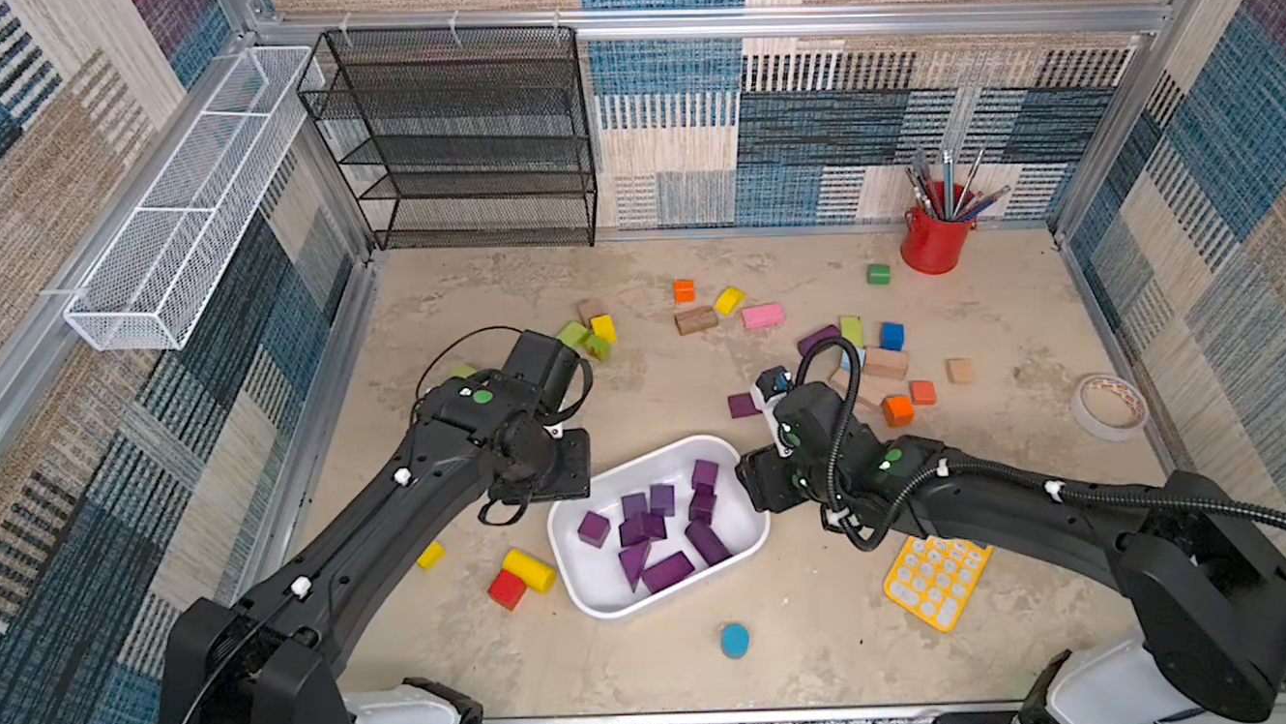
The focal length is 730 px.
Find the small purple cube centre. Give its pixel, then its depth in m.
(593, 529), 0.896 m
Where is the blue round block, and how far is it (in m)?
(736, 640), 0.813 m
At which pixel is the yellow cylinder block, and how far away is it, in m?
(537, 575), 0.860 m
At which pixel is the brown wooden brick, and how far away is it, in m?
(694, 318), 1.106 m
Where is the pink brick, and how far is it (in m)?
(759, 316), 1.116 m
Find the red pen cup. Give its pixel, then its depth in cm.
(933, 247), 116.8 cm
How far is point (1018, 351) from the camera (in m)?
1.079
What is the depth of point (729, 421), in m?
1.015
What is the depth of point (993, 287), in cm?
115.6
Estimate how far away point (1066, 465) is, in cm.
96.5
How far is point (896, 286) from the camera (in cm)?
117.1
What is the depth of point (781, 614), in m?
0.851
